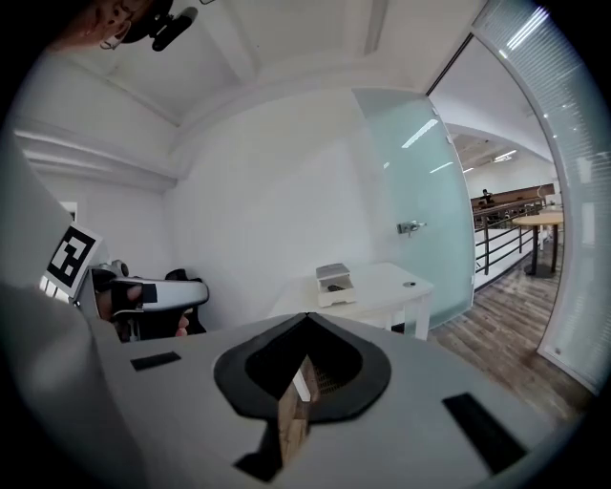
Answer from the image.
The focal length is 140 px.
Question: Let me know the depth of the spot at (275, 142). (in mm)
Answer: approx. 1117 mm

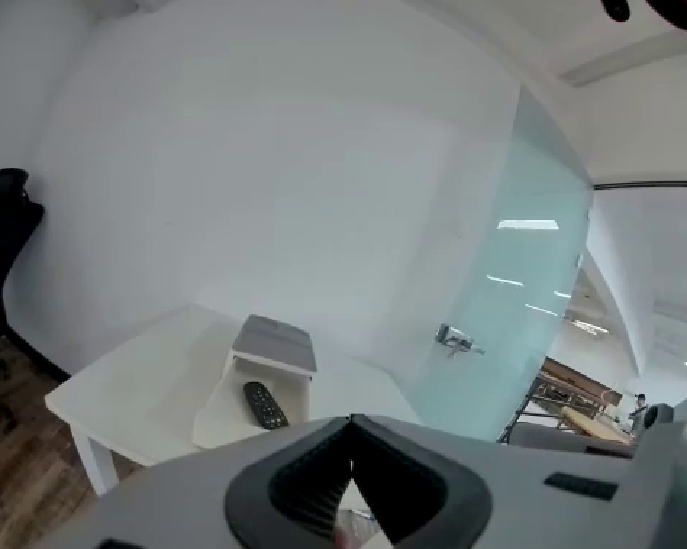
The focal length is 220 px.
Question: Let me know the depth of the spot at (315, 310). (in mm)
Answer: approx. 799 mm

